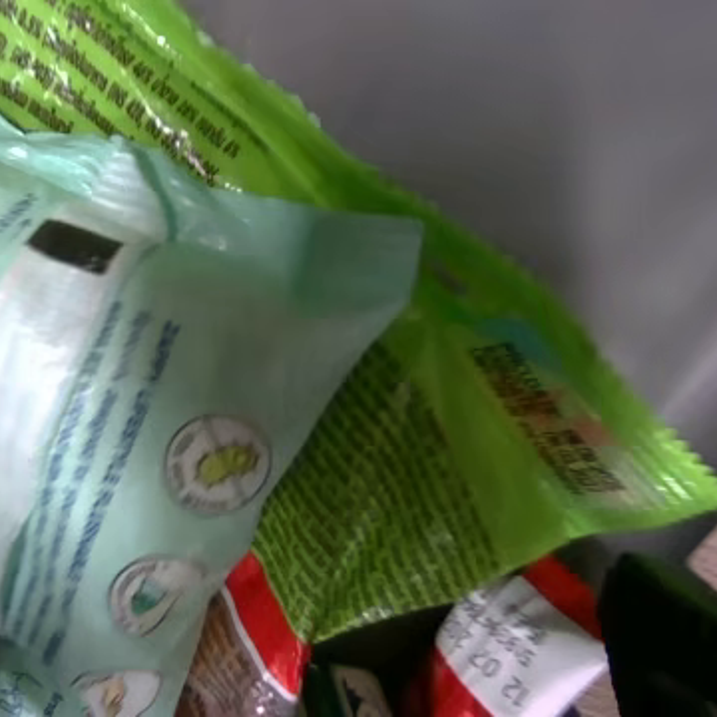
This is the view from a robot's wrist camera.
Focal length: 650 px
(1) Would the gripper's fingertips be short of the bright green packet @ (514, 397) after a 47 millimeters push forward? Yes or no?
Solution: No
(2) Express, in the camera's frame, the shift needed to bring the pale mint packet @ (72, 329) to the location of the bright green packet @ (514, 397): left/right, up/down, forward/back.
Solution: 66 millimeters to the right; 10 millimeters down; 27 millimeters forward
